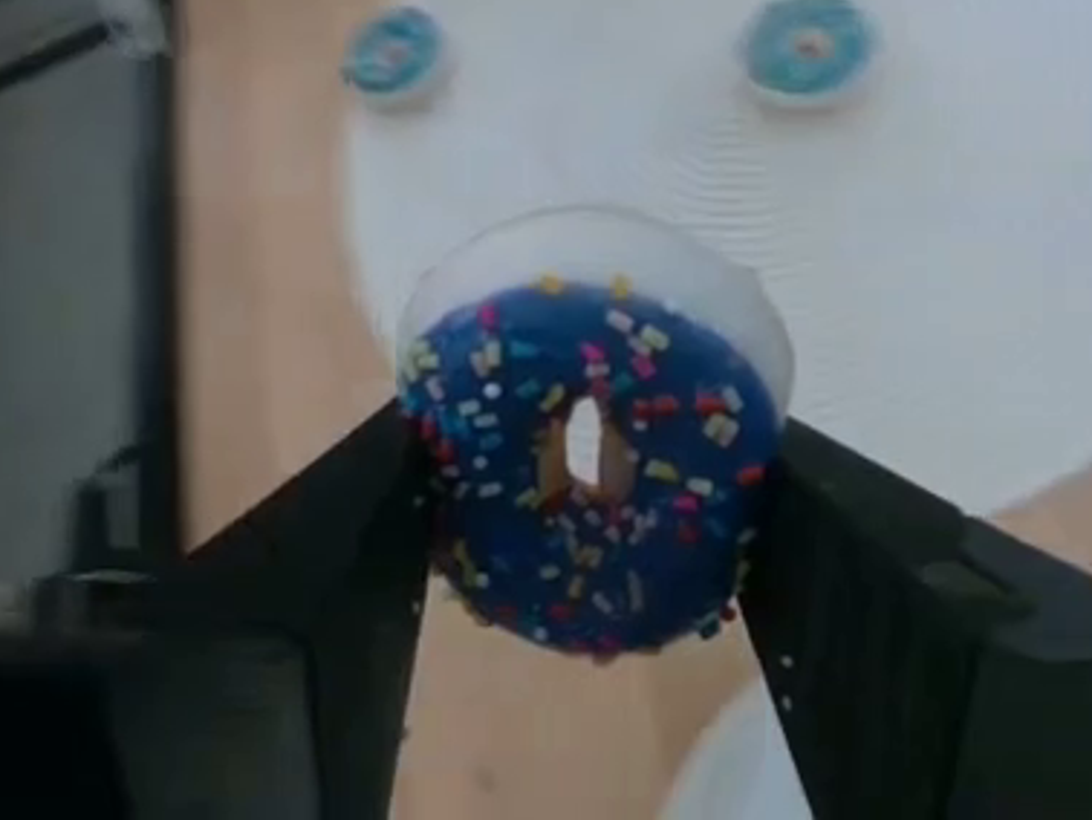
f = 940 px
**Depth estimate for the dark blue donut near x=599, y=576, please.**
Around 10.0 cm.

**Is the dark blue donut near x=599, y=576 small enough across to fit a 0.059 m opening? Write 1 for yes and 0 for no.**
1

